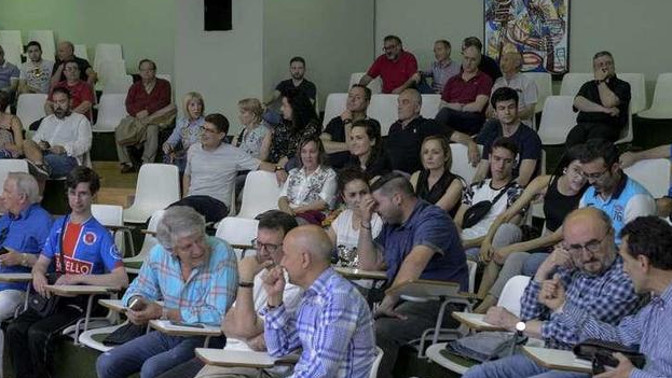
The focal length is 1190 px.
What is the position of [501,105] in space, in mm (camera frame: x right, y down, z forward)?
(1058, -539, 7687)

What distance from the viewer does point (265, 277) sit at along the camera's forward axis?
15.6 feet

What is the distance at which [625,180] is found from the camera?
6.02 m

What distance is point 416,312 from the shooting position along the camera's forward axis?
5.68 metres

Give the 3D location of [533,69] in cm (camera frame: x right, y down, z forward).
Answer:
(193, -117, 1176)

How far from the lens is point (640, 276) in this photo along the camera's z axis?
4109mm

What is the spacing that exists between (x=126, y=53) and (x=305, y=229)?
11.0 m

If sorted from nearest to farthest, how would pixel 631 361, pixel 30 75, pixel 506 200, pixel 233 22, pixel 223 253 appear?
pixel 631 361 < pixel 223 253 < pixel 506 200 < pixel 233 22 < pixel 30 75

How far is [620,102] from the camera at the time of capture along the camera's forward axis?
956 centimetres

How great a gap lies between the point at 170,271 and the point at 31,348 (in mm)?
1111

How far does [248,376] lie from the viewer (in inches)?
191

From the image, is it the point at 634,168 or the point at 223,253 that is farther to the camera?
the point at 634,168

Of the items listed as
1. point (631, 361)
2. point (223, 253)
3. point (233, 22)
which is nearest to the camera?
point (631, 361)

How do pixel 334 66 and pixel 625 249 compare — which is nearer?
pixel 625 249

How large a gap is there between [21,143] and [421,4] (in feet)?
14.9

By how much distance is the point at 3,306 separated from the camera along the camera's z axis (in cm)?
653

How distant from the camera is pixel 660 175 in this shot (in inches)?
290

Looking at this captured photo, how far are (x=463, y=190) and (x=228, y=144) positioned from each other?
235cm

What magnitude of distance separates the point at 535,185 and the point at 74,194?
8.69ft

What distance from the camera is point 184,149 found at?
9926mm

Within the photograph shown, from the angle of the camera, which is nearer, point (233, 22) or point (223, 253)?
point (223, 253)

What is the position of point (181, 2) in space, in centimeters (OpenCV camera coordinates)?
(-146, -176, 1126)

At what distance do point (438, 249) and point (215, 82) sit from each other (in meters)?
5.85
